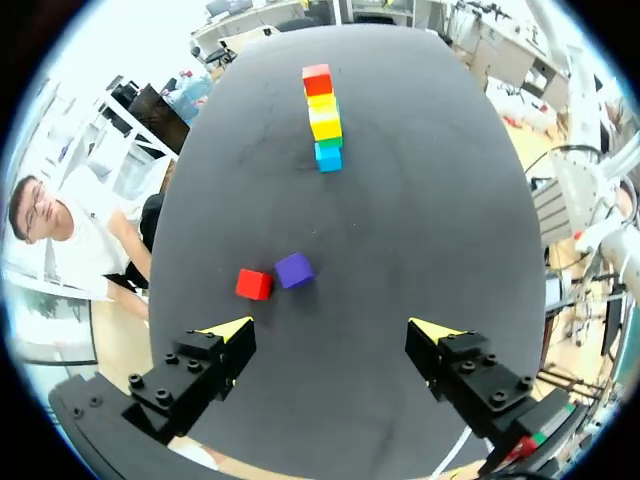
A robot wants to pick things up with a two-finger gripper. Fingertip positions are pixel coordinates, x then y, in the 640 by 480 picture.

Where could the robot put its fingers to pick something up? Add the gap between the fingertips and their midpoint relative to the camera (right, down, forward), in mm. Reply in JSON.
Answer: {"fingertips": [[255, 255], [256, 315]], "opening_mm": 76, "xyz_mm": [-91, 50, 245]}

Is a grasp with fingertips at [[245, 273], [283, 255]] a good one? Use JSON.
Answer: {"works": false, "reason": "slips"}

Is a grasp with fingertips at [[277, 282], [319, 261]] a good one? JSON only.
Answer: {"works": true}

